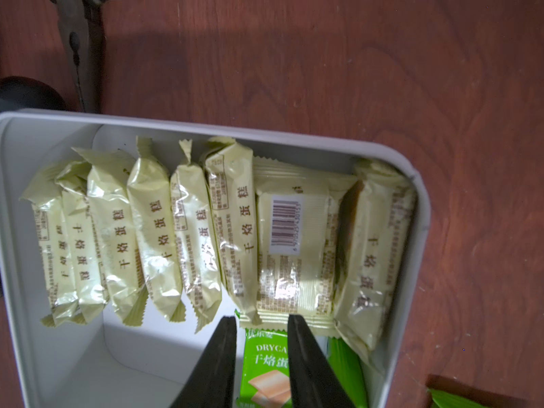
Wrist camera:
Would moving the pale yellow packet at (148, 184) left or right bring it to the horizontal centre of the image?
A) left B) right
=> B
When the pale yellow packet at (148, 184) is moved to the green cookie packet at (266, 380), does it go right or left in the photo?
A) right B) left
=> A
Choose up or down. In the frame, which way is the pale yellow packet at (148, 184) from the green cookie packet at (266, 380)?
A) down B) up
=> B
